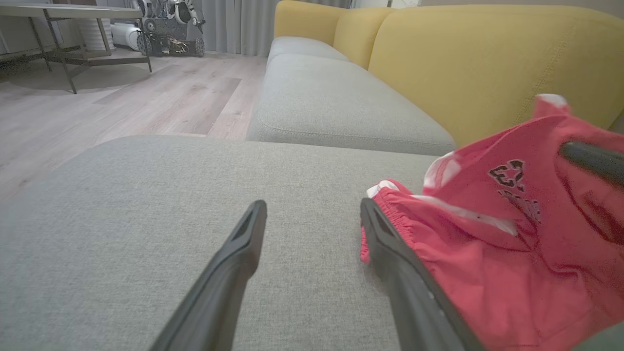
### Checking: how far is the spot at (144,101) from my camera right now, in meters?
1.431 m

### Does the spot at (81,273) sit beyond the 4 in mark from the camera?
Yes

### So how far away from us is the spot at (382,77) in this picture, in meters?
1.244 m

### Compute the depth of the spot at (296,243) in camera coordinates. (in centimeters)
21.7 cm

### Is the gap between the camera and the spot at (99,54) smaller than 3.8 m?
Yes

